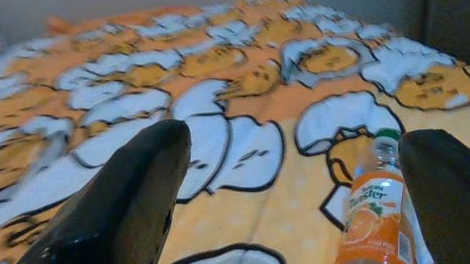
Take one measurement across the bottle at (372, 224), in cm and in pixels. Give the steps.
Physical span ≈ 4.8 cm
Edges: (344, 227), (410, 221)
Span in pixels = √((410 - 344)² + (227 - 221)²) = 66 px
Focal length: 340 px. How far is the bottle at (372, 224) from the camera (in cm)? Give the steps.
Depth = focal length · physical span / span in pixels = 340 · 4.8 / 66 = 24.7 cm
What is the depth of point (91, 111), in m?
0.544
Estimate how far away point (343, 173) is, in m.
0.333
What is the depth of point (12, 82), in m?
0.731
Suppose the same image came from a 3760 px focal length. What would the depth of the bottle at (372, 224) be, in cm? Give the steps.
Depth = focal length · physical span / span in pixels = 3760 · 4.8 / 66 = 273.5 cm
